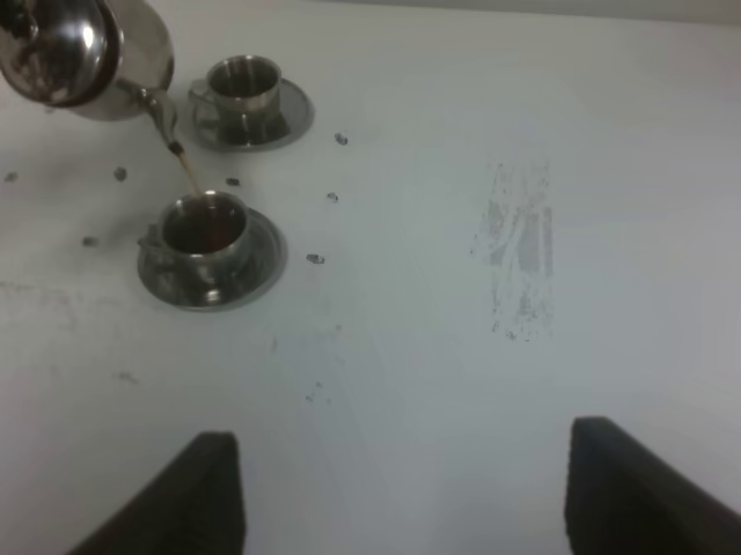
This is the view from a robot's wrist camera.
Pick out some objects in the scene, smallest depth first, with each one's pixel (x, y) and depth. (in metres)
metal cup: [203, 239]; 0.463 m
metal saucer: [265, 264]; 0.469 m
metal cup: [243, 90]; 0.568 m
metal saucer: [294, 118]; 0.575 m

